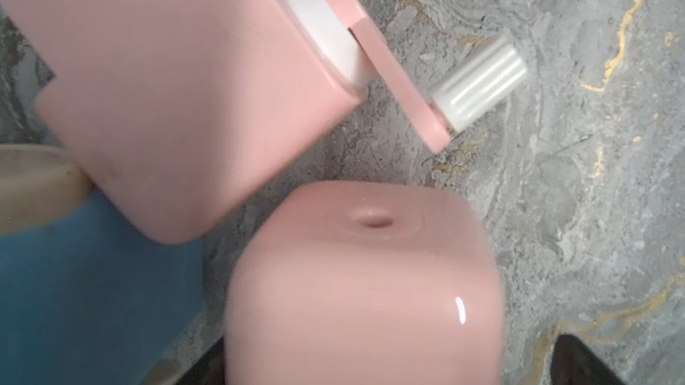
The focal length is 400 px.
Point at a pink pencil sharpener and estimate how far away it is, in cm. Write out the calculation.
Pixel: (363, 321)
Edges: (225, 346), (504, 346)
Size in pixels = 504 − 225 = 279 px
Physical size ≈ 5.1 cm
Distance from the camera = focal length × physical size ÷ size in pixels = 400 × 5.1 ÷ 279 = 7.3 cm
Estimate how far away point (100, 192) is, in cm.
9.8
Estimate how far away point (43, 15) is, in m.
0.087
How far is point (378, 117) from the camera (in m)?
0.144
